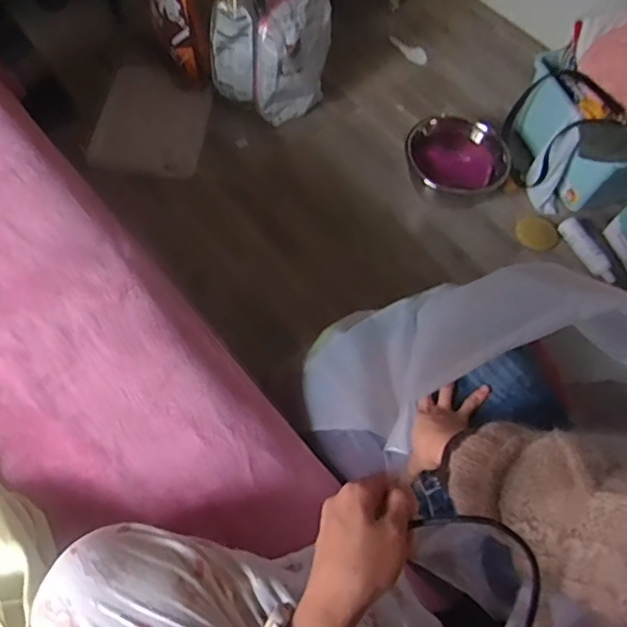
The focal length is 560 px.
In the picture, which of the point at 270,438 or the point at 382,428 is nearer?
the point at 382,428

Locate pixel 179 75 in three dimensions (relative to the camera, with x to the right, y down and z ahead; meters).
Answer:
(-0.367, -0.651, 1.506)

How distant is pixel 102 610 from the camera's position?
0.450 meters

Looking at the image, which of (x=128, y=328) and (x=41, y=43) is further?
(x=41, y=43)

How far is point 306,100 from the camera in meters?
1.444

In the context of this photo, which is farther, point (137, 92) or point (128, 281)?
point (137, 92)

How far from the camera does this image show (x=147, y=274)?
76.9cm

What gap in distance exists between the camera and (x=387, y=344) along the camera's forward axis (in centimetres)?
68.3

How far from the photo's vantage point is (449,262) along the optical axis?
4.510 ft

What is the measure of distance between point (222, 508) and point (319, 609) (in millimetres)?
285

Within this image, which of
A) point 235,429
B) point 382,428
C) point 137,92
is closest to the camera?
point 382,428

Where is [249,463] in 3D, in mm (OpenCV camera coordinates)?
(-73, 169, 639)

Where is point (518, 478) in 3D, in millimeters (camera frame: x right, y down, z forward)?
(173, 140, 487)

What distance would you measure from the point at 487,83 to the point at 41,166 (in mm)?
1289

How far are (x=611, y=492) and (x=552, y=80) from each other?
1.205 m

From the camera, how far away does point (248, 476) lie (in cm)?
63.3

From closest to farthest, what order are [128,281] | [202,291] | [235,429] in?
[235,429] < [128,281] < [202,291]

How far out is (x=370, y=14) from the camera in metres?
1.678

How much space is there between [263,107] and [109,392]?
3.285 feet

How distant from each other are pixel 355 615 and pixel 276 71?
1.235 meters

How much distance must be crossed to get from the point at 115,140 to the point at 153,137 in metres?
0.097

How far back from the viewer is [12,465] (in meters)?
0.606

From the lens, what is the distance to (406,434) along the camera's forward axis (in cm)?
44.2
